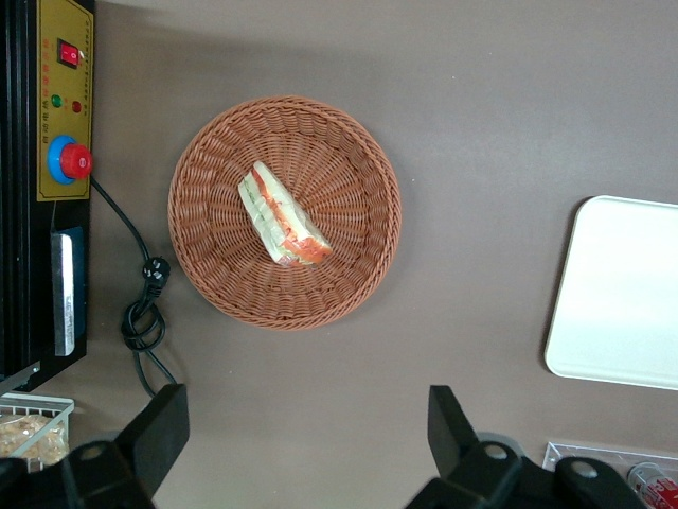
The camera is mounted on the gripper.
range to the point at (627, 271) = 57.7 centimeters
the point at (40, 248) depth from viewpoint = 45.9 centimeters
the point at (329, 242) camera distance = 55.6 centimeters
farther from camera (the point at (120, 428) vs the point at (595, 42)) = The point at (120, 428)
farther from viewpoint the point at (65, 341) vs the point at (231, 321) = The point at (231, 321)
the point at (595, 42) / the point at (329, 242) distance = 43.0 centimeters
